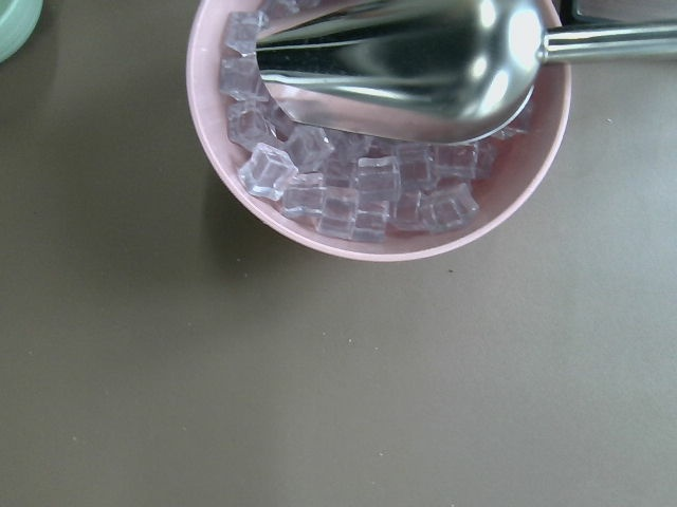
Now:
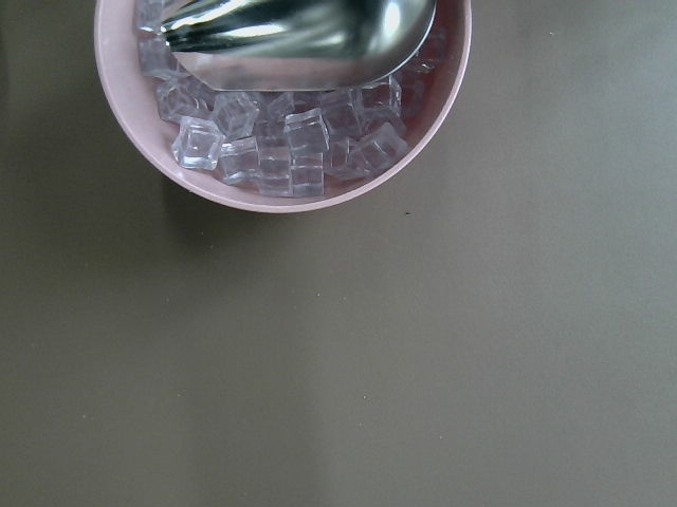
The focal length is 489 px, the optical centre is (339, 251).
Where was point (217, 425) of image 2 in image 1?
[221, 465]
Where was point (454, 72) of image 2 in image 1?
[541, 147]
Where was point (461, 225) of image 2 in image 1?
[502, 292]
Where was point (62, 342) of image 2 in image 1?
[66, 354]
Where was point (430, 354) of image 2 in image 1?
[454, 418]
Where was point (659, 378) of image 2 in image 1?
[672, 472]
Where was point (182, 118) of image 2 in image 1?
[257, 144]
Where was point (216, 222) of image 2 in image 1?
[254, 250]
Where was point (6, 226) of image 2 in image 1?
[25, 219]
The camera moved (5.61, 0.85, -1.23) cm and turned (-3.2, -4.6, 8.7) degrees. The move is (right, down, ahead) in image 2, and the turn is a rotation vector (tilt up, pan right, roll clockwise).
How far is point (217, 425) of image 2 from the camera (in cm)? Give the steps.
Same point in image 1: (221, 465)
Lens distortion: small
With the camera's turn undone = (221, 465) rotated by (3.2, 4.6, -8.7) degrees = (294, 443)
Disparity in x = 294 - 217 = 77 px
Pixels from centre = 294 - 339 = -45 px
Depth = (focal length × move right - pixels from centre × move ahead) / disparity = (489 × 5.61 - (-45) × (-1.23)) / 77 = (2743.29 - 55.35) / 77 = 2687.94 / 77 = 34.9 cm
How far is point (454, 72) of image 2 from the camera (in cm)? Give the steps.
Same point in image 1: (541, 147)
Lens distortion: small
With the camera's turn undone = (541, 147) rotated by (3.2, 4.6, -8.7) degrees = (571, 80)
Disparity in x = 571 - 454 = 117 px
Pixels from centre = 571 - 339 = 232 px
Depth = (focal length × move right - pixels from centre × move ahead) / disparity = (489 × 5.61 - 232 × (-1.23)) / 117 = (2743.29 - (-285.36)) / 117 = 3028.65 / 117 = 25.9 cm
